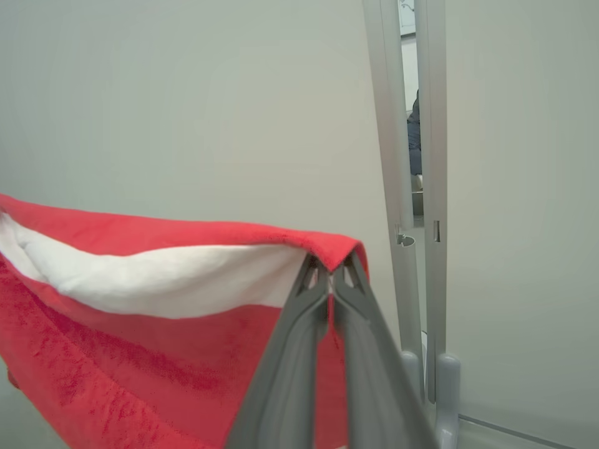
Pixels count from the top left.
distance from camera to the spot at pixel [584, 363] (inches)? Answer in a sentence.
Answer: The estimated depth of the spot at pixel [584, 363] from the camera is 16.8 inches.
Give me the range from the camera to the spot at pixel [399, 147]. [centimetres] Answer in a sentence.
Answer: The estimated depth of the spot at pixel [399, 147] from the camera is 40.5 centimetres.
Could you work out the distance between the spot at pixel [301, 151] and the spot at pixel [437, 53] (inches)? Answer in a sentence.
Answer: The segment joining the spot at pixel [301, 151] and the spot at pixel [437, 53] has a length of 8.4 inches.
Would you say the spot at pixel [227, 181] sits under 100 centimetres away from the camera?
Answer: yes
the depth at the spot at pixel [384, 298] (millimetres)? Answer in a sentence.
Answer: Looking through the camera, the spot at pixel [384, 298] is about 524 millimetres away.
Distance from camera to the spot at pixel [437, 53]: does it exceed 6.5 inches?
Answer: yes
